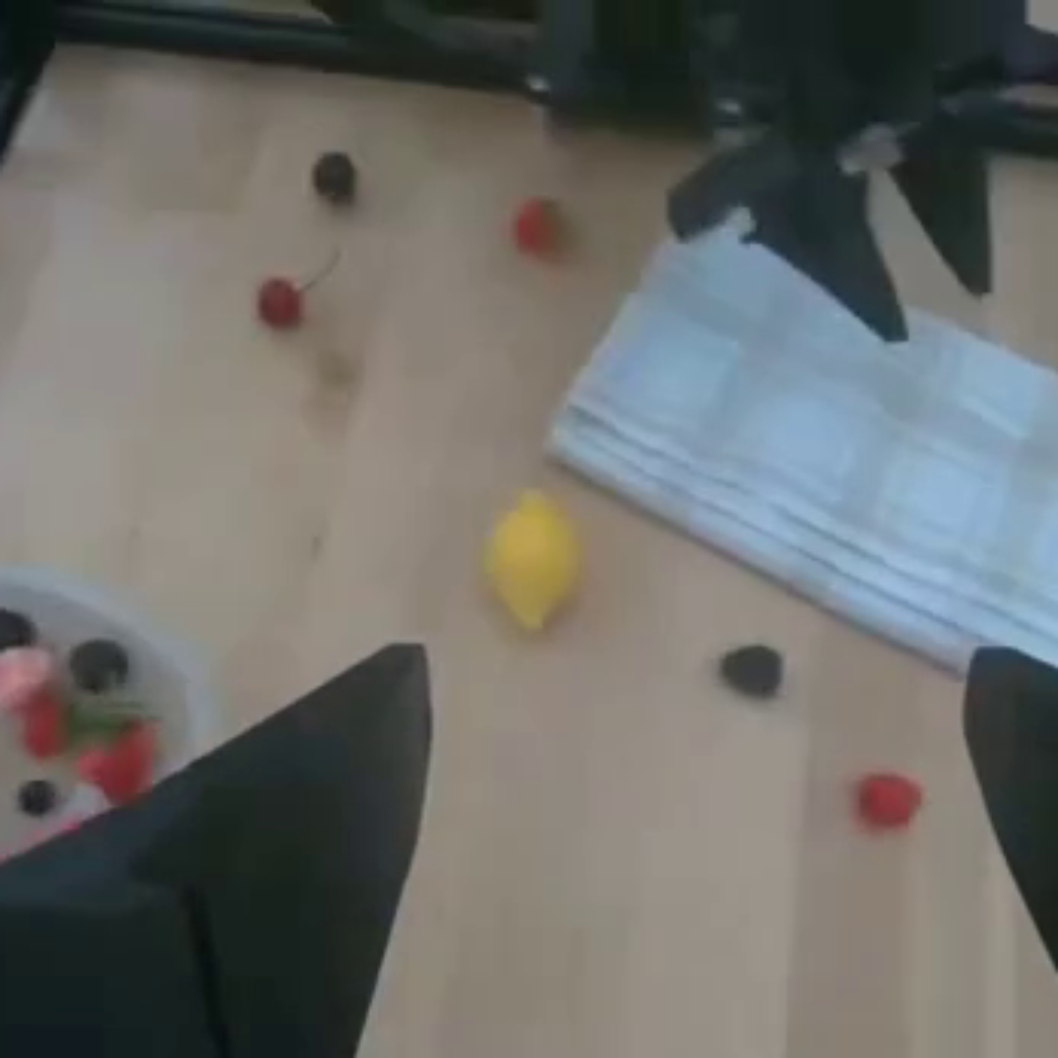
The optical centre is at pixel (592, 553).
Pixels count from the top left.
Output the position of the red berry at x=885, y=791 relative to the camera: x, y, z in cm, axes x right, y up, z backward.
12.8, -10.6, -42.0
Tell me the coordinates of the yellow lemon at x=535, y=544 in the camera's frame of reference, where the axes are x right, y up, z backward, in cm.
-2.2, -0.1, -43.0
